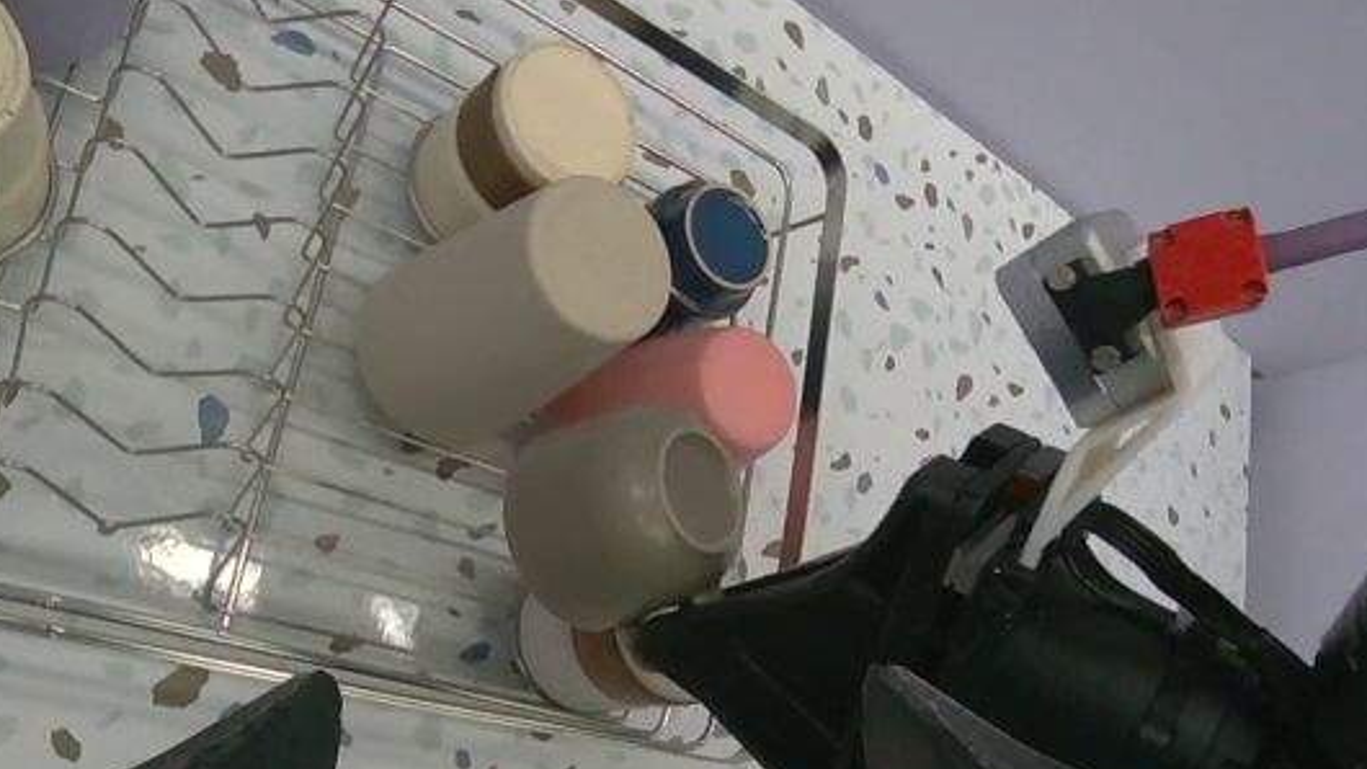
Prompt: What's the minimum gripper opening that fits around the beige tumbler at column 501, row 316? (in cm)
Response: 6.7 cm.

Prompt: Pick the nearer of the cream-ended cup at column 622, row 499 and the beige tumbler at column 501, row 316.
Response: The cream-ended cup.

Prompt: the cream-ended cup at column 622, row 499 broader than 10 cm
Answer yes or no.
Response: No.

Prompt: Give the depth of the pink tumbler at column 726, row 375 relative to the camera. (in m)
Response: 0.407 m.

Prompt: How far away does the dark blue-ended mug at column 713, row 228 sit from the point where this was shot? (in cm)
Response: 44.6 cm.

